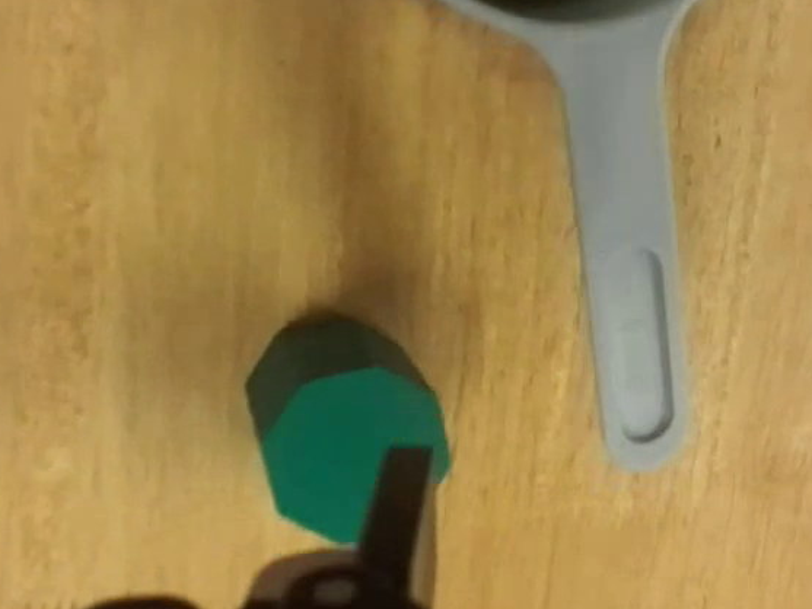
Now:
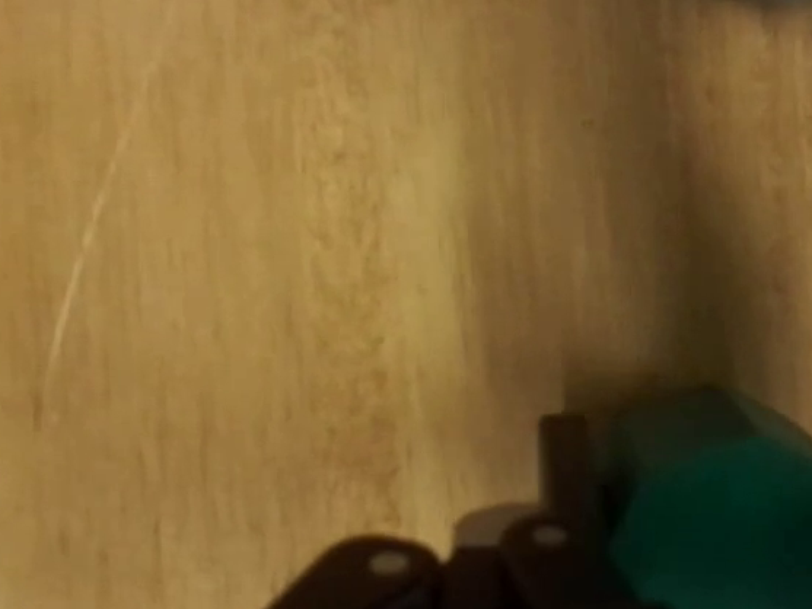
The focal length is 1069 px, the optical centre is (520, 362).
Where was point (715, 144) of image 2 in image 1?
[379, 97]
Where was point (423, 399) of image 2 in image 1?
[117, 258]
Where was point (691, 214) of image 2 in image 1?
[354, 147]
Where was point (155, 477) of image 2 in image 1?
out of view
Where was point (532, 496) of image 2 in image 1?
[200, 346]
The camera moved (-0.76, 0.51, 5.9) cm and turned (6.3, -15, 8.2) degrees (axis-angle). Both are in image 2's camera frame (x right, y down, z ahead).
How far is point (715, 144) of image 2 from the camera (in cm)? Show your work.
Same point in image 1: (379, 97)
Lens distortion: small
Without the rotation = (379, 97) rotated by (-6.3, 15, -8.2) degrees = (632, 222)
Shift in x = 632 - 715 = -83 px
Pixels from centre = 632 - 520 = 112 px
Depth = (focal length * move right - pixels from centre * move ahead) / shift = (1069 * (-0.76) - 112 * 5.9) / (-83) = (-812.44 - 660.8) / (-83) = -1473.24 / (-83) = 17.7 cm
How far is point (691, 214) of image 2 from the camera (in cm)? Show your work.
Same point in image 1: (354, 147)
Lens distortion: small
Without the rotation = (354, 147) rotated by (-6.3, 15, -8.2) degrees = (615, 274)
Shift in x = 615 - 691 = -76 px
Pixels from centre = 615 - 520 = 95 px
Depth = (focal length * move right - pixels from centre * move ahead) / shift = (1069 * (-0.76) - 95 * 5.9) / (-76) = (-812.44 - 560.5) / (-76) = -1372.94 / (-76) = 18.1 cm
